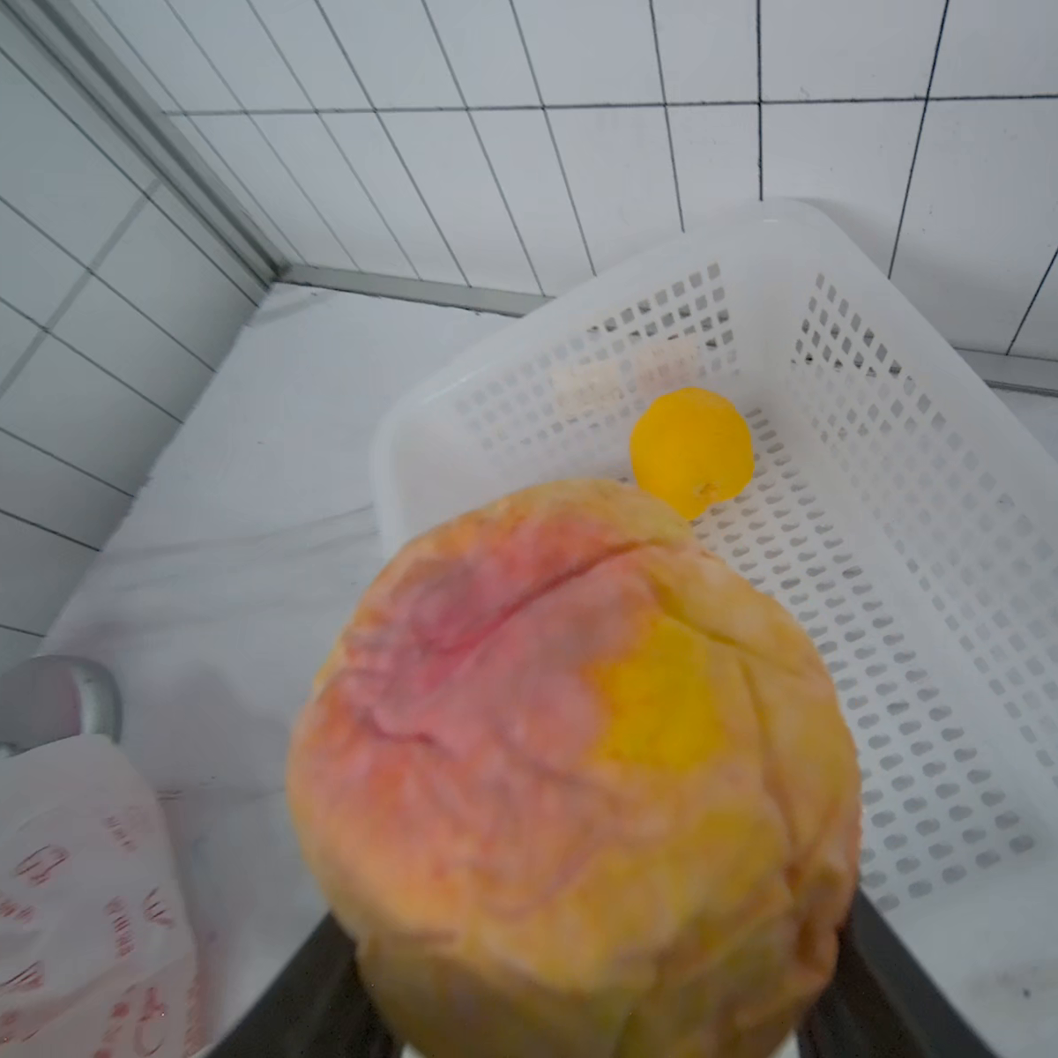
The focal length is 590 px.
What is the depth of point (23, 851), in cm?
28.6
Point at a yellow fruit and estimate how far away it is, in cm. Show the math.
Pixel: (689, 443)
Edges: (642, 416), (745, 485)
Span in pixels = sqrt((745 - 642)^2 + (485 - 416)^2) = 124 px
Actual span ≈ 7.1 cm
Depth = focal length * actual span / span in pixels = 590 * 7.1 / 124 = 33.8 cm
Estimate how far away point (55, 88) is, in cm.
45.0
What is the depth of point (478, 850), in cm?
5.9
